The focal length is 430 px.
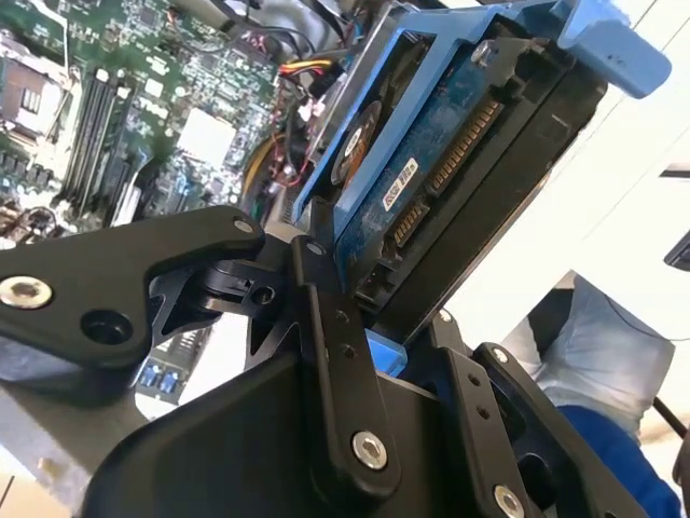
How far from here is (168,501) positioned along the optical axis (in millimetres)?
53

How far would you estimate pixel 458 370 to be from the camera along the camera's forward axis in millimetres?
98

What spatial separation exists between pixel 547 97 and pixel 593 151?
0.448 meters

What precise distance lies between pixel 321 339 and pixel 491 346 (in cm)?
6.1

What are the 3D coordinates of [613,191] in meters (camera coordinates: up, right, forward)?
(0.076, 0.315, 0.491)

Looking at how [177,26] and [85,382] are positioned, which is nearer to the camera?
[85,382]

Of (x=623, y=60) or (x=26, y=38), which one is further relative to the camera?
(x=26, y=38)

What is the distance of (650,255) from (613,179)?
0.782 feet

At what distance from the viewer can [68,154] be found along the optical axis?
0.429 m

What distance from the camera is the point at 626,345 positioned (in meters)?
0.876

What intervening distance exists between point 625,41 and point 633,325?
0.967 metres

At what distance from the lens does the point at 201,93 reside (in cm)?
40.4

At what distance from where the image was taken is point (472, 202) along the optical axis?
0.335 ft

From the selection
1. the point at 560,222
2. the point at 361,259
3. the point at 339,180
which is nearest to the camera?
the point at 361,259

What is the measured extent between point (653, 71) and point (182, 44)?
15.65 inches

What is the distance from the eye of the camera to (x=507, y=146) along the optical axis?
3.78 inches

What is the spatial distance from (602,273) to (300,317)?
0.698m

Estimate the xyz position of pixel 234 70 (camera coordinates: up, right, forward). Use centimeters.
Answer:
(17.3, -10.1, 39.6)

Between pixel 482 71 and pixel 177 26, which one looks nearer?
pixel 482 71

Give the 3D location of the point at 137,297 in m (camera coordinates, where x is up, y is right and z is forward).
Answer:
(-0.007, -0.036, 0.074)

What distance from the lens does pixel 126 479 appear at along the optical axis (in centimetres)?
5.3

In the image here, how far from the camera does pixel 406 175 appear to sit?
0.117 m

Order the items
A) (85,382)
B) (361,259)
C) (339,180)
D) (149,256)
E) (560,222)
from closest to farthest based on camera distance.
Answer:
(85,382) < (149,256) < (361,259) < (339,180) < (560,222)
